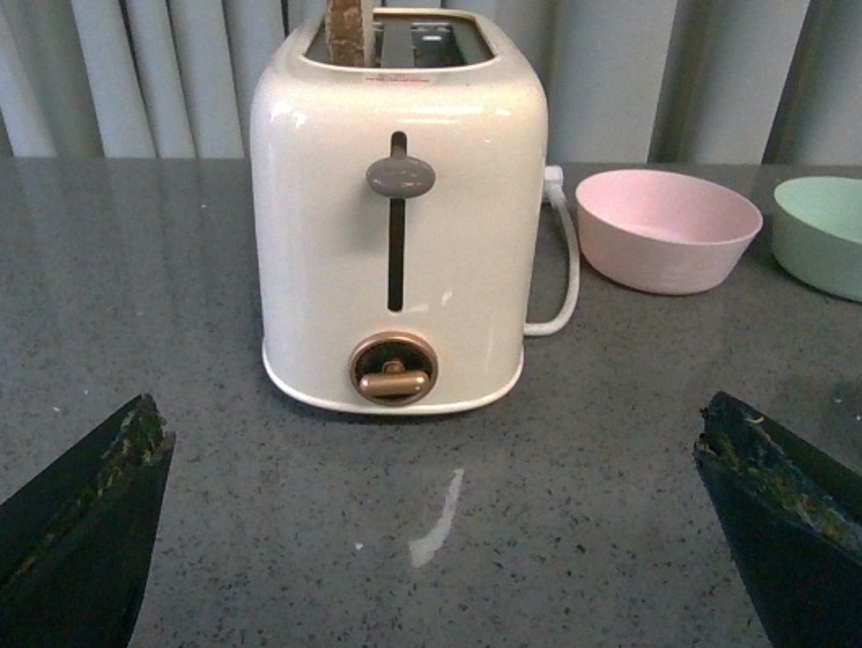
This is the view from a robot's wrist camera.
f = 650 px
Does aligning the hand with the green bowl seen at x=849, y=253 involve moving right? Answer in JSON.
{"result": true}
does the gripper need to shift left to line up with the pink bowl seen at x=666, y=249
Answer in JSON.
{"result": false}
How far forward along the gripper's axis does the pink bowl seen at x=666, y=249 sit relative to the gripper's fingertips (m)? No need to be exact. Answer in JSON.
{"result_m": 0.27}
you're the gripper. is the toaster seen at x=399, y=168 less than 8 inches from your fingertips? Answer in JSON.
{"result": true}
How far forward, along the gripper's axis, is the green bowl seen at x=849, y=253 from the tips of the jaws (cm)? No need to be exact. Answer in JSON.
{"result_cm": 27}
